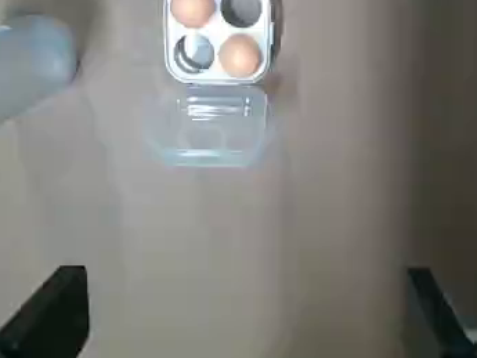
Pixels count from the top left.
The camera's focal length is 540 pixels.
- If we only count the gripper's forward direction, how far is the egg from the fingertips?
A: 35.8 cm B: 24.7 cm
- A
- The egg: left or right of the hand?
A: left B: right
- A
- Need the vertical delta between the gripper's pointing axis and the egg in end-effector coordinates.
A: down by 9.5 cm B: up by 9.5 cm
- B
